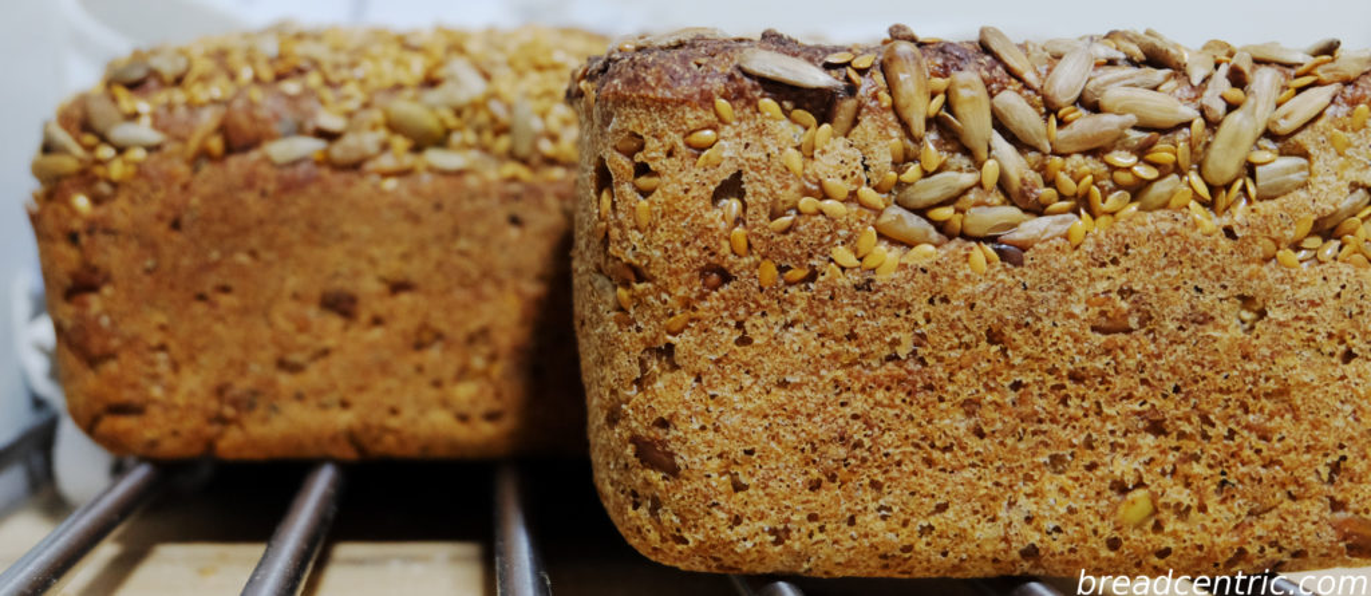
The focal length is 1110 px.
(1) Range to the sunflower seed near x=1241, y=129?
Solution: I'd say 113 millimeters.
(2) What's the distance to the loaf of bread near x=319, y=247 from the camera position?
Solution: Its depth is about 158 millimeters.
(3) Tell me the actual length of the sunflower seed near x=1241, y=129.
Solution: 13 millimeters end to end.
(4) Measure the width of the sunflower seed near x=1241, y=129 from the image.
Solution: Just about 4 millimeters.
